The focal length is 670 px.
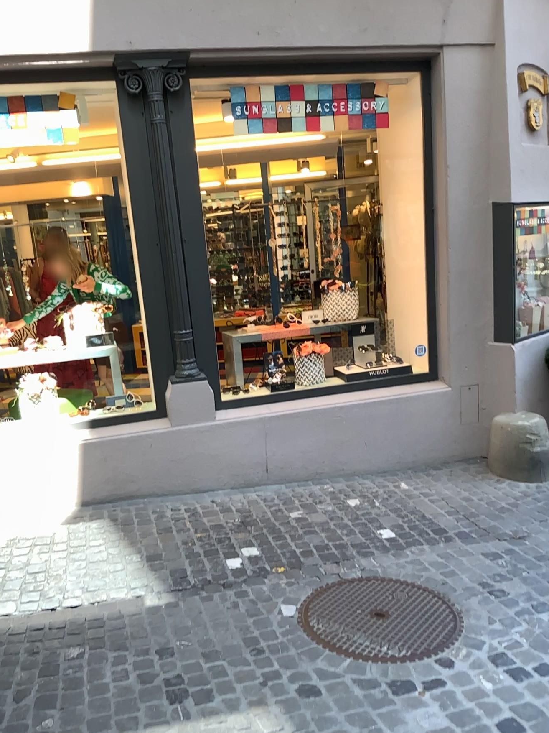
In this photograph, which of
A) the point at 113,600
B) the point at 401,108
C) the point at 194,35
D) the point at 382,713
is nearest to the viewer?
the point at 382,713

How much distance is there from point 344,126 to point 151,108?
1.34m

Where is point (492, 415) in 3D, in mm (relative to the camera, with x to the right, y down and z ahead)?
(1608, 361, 4941)

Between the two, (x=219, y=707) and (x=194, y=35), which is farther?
(x=194, y=35)

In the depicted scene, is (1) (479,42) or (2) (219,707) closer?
(2) (219,707)

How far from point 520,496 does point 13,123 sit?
12.8 feet

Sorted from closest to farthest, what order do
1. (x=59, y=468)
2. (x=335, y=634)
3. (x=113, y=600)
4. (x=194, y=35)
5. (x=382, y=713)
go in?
(x=382, y=713), (x=335, y=634), (x=113, y=600), (x=194, y=35), (x=59, y=468)

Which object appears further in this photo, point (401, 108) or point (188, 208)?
point (401, 108)

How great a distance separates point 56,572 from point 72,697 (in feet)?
3.69

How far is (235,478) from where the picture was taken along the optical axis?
462 cm

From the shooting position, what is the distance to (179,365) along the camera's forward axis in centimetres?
454

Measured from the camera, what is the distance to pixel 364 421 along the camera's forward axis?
4768 millimetres

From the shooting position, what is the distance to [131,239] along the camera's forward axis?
14.2ft

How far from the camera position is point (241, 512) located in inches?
166

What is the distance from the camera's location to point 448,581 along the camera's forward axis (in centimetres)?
330

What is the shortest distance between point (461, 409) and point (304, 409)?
3.95 feet

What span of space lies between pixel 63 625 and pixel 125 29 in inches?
128

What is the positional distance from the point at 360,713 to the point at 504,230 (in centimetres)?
351

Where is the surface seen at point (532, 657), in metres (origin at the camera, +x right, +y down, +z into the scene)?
(1.02, 1.15, 2.64)

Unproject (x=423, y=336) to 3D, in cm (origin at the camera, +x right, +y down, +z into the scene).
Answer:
(111, -22, 498)

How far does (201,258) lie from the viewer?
4.47 m

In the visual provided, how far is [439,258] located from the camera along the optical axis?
4.78 meters

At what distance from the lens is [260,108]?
172 inches
